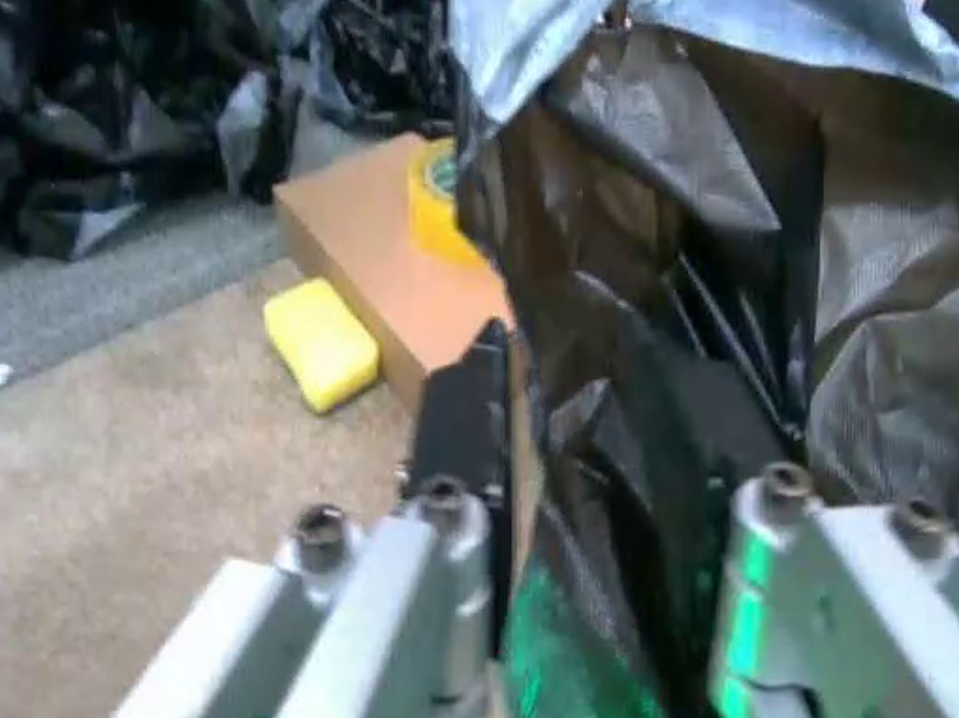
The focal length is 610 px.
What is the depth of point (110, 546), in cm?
45.2
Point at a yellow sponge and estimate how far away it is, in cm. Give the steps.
Position in the image: (330, 354)
Edges: (292, 290), (354, 393)
Apparent span = √((354 − 292)² + (393 − 290)²) = 120 px
Physical span ≈ 10.9 cm
Depth = focal length × physical span / apparent span = 610 × 10.9 / 120 = 55.4 cm
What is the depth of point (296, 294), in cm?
59.5
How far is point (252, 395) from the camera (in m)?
0.553
